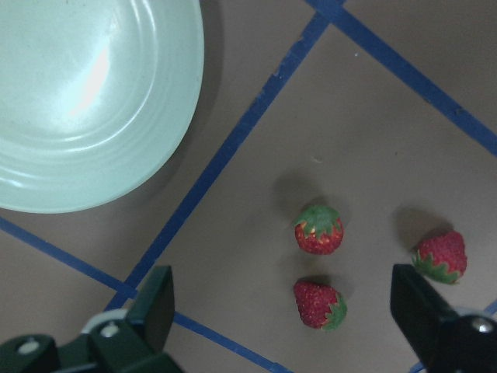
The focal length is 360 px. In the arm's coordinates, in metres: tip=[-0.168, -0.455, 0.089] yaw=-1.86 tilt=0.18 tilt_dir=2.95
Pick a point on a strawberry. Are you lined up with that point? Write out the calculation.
Strawberry: at (440, 259)
Spot straight below the gripper: (272, 192)
Gap right in the image ≈ 0.109 m
Gap up in the image ≈ -0.040 m
Image right, in the arm's axes = (cos(yaw), sin(yaw)) = (cos(-1.86), sin(-1.86)) = (-0.285, -0.958)
Image up, in the arm's axes = (-sin(yaw), cos(yaw)) = (0.958, -0.285)
Move = gap right × image right + gap up × image up = 0.109 × (-0.285, -0.958) + (-0.040) × (0.958, -0.285) = (-0.069, -0.093) m
Goal = tip + move = (-0.168, -0.455) + (-0.069, -0.093) = (-0.237, -0.548) m
Distance to move = √((-0.069)² + (-0.093)²) = 0.116 m
Lined up (within 0.02 m)? 0.116 ≥ 0.02, so no
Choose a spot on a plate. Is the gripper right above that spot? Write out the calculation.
Plate: at (101, 77)
Spot straight below the gripper: (272, 192)
Gap right in the image ≈ -0.098 m
Gap up in the image ≈ 0.076 m
Image right, in the arm's axes = (cos(yaw), sin(yaw)) = (cos(-1.86), sin(-1.86)) = (-0.285, -0.958)
Image up, in the arm's axes = (-sin(yaw), cos(yaw)) = (0.958, -0.285)
Move = gap right × image right + gap up × image up = -0.098 × (-0.285, -0.958) + 0.076 × (0.958, -0.285) = (0.101, 0.072) m
Goal = tip + move = (-0.168, -0.455) + (0.101, 0.072) = (-0.067, -0.383) m
Distance to move = √(0.101² + 0.072²) = 0.124 m
Lined up (within 0.02 m)? 0.124 ≥ 0.02, so no
